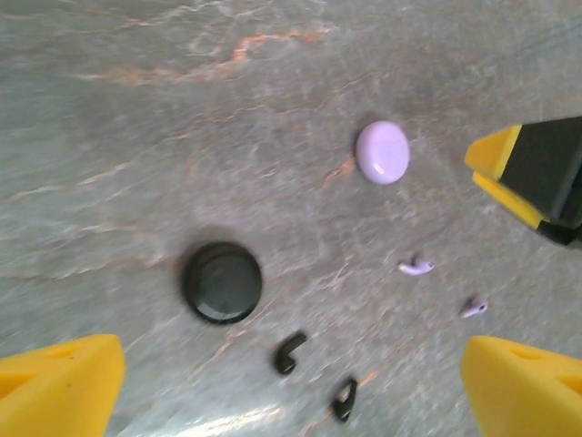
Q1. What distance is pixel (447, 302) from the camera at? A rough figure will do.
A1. 34 centimetres.

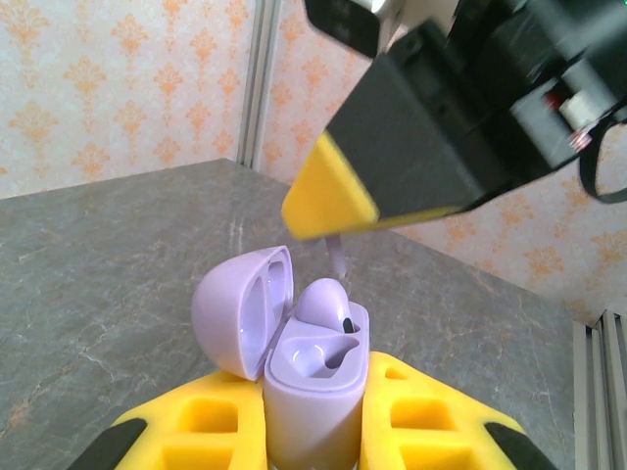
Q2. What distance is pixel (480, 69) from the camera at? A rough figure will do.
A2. 12 centimetres.

